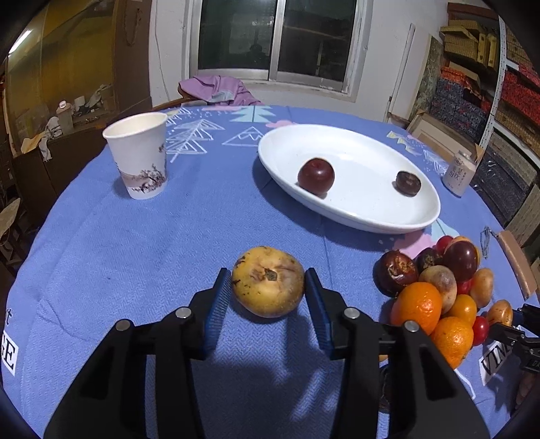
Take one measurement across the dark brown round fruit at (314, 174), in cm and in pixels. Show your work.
True span ≈ 3.6 cm
Opposite edges: (301, 167), (332, 184)
Apparent span = sqrt((332 - 301)^2 + (184 - 167)^2) = 35 px
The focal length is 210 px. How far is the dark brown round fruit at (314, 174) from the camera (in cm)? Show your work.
Depth = focal length * true span / apparent span = 210 * 3.6 / 35 = 21.6 cm
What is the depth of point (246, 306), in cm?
11.2
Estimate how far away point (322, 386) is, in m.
0.097
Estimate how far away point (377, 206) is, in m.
0.223
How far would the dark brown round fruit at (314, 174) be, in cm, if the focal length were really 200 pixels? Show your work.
Depth = focal length * true span / apparent span = 200 * 3.6 / 35 = 20.6 cm
